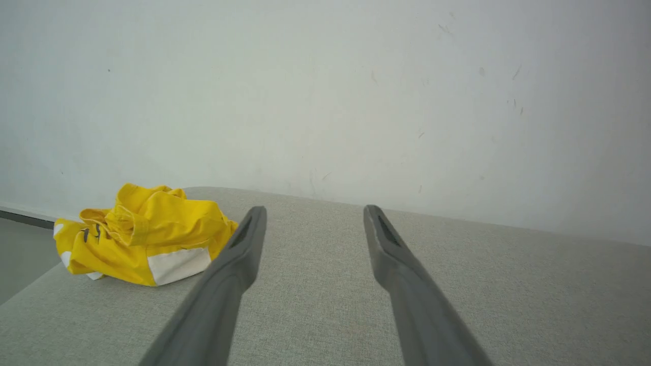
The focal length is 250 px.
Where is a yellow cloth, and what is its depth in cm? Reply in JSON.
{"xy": [148, 242], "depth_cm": 24.2}
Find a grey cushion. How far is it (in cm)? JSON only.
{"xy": [548, 291], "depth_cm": 29.1}
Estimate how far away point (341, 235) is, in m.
0.38
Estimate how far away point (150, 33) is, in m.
0.55
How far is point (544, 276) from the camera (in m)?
0.32
